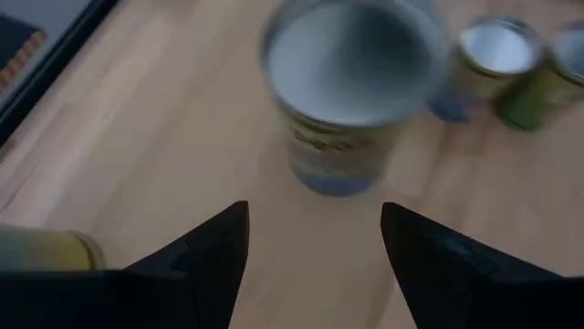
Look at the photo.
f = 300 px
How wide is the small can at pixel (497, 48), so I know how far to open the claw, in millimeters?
65mm.
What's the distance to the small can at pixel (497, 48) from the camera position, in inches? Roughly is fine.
11in.
